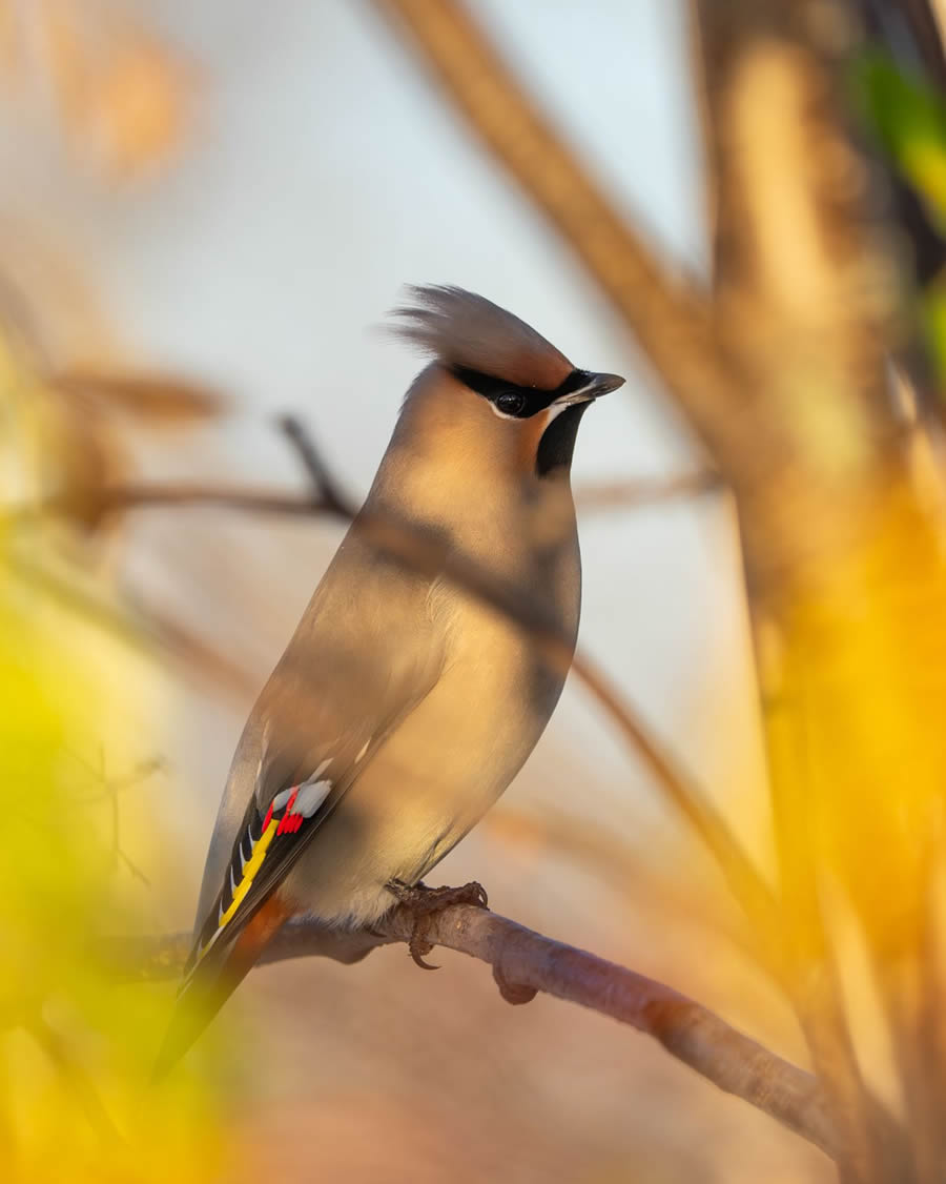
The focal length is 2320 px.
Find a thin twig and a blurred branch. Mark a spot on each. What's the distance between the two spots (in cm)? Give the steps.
Thin twig: pixel (572, 987), depth ≈ 43.3 cm
Blurred branch: pixel (546, 642), depth ≈ 46.5 cm
Difference in the image plane ≈ 6.4 cm
Depth difference = 46.5 − 43.3 = 3.2 cm
Straight-line distance = √(difference in the image plane² + depth difference²) = √(6.4² + 3.2²) = 7.2 cm
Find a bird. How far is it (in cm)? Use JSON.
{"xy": [406, 652], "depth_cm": 56.0}
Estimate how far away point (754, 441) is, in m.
0.430
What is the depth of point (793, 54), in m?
0.467
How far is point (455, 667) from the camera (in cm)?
54.7
